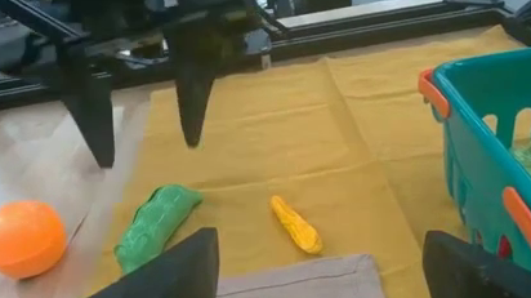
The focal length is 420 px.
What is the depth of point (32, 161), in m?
0.440
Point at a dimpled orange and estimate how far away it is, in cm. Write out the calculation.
Pixel: (22, 236)
Endpoints: (5, 205), (39, 273)
Size in pixels = √((39 − 5)² + (273 − 205)²) = 76 px
Real size ≈ 5.4 cm
Distance from the camera = focal length × real size / size in pixels = 420 × 5.4 / 76 = 29.8 cm
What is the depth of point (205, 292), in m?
0.091
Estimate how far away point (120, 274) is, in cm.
29.0
